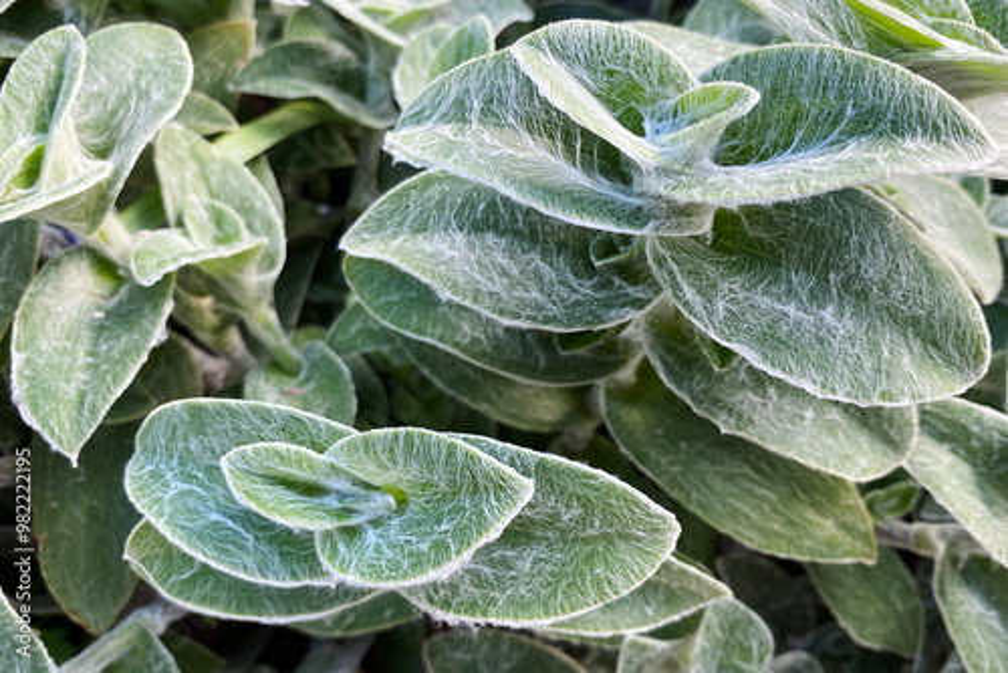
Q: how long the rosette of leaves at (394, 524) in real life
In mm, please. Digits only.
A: 80
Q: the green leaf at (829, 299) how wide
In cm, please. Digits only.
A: 2.7
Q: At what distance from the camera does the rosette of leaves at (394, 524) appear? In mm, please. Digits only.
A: 184
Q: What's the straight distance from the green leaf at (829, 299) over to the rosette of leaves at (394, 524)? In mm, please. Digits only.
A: 65
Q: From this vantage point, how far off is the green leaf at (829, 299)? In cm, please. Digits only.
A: 18.6
